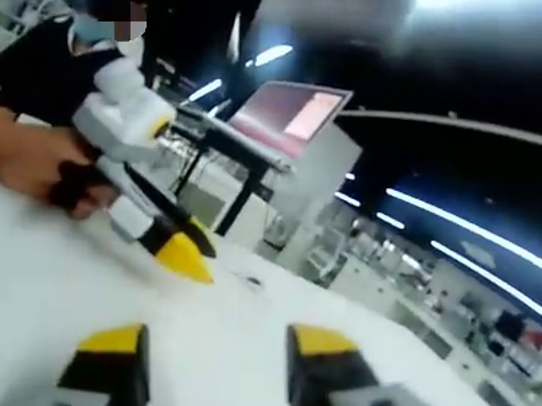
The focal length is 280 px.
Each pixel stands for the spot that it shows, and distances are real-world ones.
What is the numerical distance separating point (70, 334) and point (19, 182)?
154mm

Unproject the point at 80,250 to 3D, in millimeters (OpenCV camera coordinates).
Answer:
(-148, 38, 182)

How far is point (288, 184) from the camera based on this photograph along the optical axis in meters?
4.919

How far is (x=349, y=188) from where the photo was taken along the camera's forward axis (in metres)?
5.787

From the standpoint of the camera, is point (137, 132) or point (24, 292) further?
point (137, 132)

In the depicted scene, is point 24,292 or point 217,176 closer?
point 24,292

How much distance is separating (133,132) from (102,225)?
0.112 metres

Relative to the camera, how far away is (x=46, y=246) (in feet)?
0.501

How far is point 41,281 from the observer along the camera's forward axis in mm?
123

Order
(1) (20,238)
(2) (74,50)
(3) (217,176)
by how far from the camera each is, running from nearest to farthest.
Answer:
(1) (20,238), (2) (74,50), (3) (217,176)

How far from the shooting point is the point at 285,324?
315 millimetres

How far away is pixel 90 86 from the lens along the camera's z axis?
553mm

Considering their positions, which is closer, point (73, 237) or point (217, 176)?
point (73, 237)

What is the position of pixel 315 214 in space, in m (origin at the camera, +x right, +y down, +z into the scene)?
(0.645, 0.162, 4.055)

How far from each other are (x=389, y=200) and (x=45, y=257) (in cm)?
590.4

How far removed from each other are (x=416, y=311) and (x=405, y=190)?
331.4cm

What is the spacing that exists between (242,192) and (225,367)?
2.171 ft

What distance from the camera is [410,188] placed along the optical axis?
507.7 centimetres

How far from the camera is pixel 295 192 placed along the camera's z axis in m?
4.944

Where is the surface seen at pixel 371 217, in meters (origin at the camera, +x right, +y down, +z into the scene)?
(2.136, 0.287, 5.678)

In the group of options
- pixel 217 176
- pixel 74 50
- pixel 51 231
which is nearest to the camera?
pixel 51 231

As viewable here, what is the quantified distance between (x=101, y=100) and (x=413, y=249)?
6.067 meters

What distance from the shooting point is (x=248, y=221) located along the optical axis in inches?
80.75
